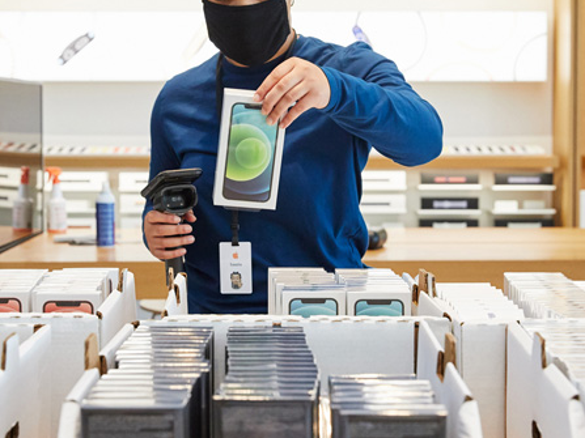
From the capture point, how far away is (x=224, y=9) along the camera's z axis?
5.75ft

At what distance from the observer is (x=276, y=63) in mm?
1887

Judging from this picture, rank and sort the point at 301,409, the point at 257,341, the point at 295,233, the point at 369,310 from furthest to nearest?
the point at 295,233 > the point at 369,310 > the point at 257,341 > the point at 301,409

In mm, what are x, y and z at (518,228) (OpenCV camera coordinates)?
(1081, 44, 4598)

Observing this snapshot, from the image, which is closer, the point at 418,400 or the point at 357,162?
the point at 418,400

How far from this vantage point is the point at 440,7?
4.92m

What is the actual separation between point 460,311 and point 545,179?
11.4ft

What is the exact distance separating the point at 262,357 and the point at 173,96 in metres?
0.95

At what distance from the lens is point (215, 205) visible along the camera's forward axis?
189 cm

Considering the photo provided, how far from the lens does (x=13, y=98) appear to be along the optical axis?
3777mm

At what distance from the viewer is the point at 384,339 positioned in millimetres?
1396

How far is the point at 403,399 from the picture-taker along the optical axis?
1058 millimetres

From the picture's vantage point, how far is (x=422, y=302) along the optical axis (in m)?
1.64

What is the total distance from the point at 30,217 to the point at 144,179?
0.77 m

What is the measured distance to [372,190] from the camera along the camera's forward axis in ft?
15.7

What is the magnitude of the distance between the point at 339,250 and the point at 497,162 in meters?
3.00

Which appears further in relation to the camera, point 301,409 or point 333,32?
point 333,32

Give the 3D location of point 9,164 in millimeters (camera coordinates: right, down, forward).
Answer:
(-1151, -224, 3804)

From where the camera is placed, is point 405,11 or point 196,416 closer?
point 196,416

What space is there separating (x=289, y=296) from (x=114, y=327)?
311 millimetres

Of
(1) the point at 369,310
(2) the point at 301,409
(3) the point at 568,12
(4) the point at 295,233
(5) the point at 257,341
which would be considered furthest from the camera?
(3) the point at 568,12

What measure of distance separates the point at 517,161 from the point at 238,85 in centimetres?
310

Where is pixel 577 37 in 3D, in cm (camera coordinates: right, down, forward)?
(136, -87, 462)
